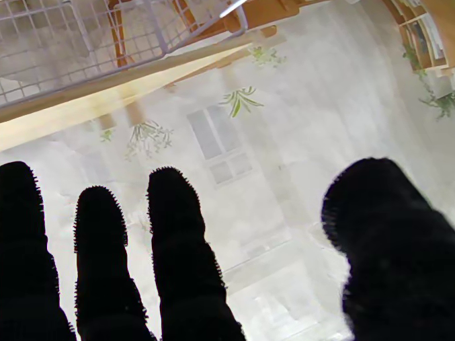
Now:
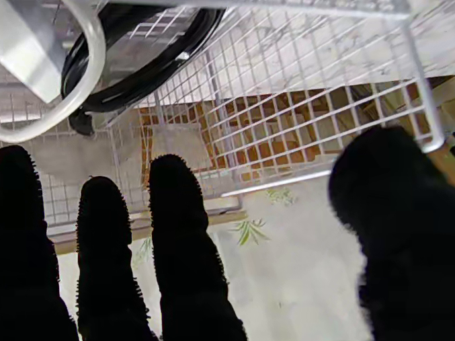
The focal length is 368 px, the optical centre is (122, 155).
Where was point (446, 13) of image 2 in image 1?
out of view
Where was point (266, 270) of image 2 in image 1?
[262, 136]
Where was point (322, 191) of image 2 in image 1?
[309, 45]
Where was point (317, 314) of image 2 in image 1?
[317, 169]
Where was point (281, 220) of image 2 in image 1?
[271, 84]
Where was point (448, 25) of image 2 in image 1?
out of view
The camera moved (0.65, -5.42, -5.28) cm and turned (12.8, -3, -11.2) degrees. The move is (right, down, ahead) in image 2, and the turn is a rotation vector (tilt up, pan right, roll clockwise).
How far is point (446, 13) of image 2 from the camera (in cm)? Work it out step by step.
In image 1: out of view, so can't triangulate
Depth ≈ 41.3 cm
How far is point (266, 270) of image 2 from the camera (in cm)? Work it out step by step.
In image 1: (262, 136)
Lens distortion: small
Without the rotation = (262, 136) rotated by (-12.8, 3, 11.2) degrees = (281, 250)
Disparity in y = 250 − 270 = -20 px
Pixels from centre = 250 − 155 = 95 px
Depth = (focal length × move down − pixels from centre × move ahead) ÷ disparity = (368 × (-5.42) − 95 × (-5.28)) ÷ (-20) = (-1994.56 − (-501.6)) ÷ (-20) = -1492.96 ÷ (-20) = 74.6 cm
